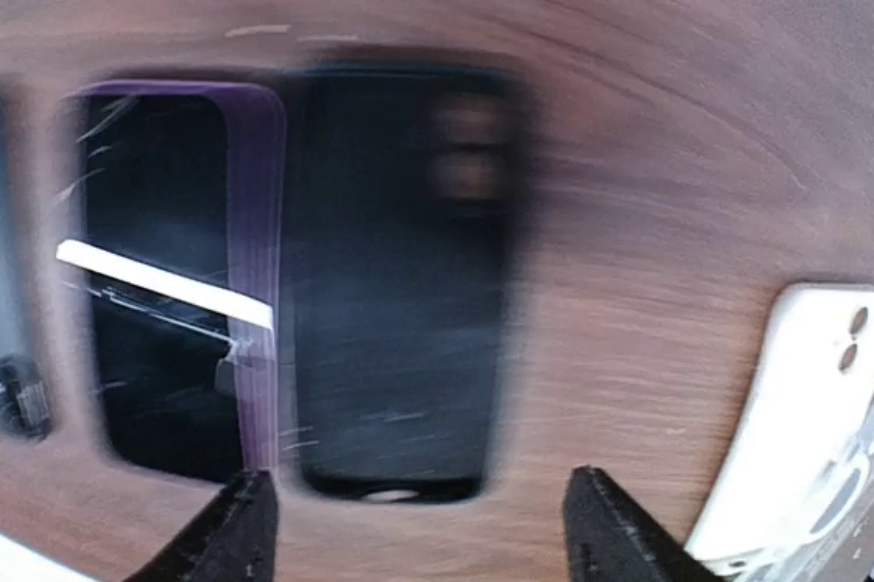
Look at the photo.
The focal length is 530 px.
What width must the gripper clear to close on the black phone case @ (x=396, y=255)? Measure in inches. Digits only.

2.9

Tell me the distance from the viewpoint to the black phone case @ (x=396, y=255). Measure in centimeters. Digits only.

16.7

